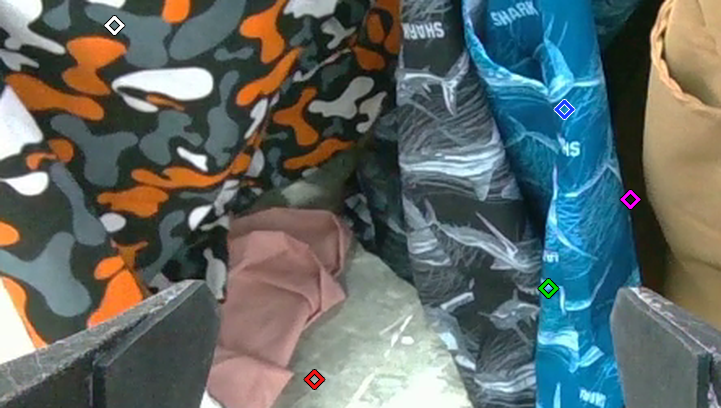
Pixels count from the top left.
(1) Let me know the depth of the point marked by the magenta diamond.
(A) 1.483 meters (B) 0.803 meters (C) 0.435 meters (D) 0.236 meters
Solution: (C)
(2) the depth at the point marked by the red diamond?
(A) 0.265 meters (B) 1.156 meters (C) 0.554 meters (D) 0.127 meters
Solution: (C)
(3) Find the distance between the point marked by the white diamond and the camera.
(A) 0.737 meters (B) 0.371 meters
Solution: (B)
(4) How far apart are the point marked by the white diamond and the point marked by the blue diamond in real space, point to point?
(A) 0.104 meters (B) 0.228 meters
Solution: (B)
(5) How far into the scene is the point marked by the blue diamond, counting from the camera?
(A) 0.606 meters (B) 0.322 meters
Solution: (B)
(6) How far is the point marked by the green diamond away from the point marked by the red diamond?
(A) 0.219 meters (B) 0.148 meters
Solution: (A)
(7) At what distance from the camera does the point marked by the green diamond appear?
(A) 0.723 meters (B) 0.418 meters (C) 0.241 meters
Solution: (B)
